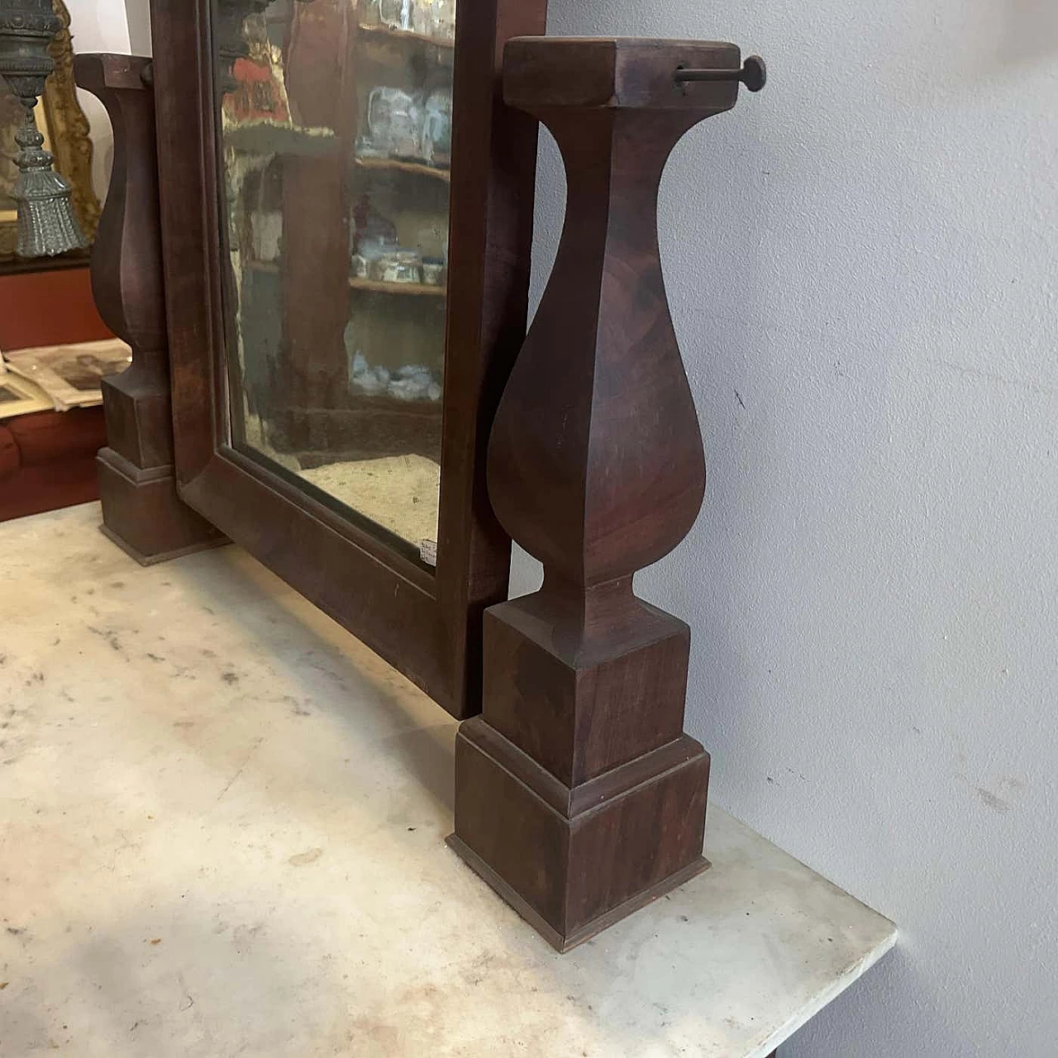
> What's the 3D distance the metal pivot screw at x=745, y=74 to the carved wooden post at x=596, y=514? [millimeters] No need to be exact. Digits only.
189
> Guess how far the metal pivot screw is from the lens. [millimeters] No need to be exact. Digits only.
658
> What's the camera-distance offset of point x=54, y=667 beyond the carved wooden post at x=596, y=514? [millimeters] No need to be exact. Digits only.
270
> what depth is the square wooden base at x=579, y=831 at
[millimeters] No need to be exact. Digits only.
750
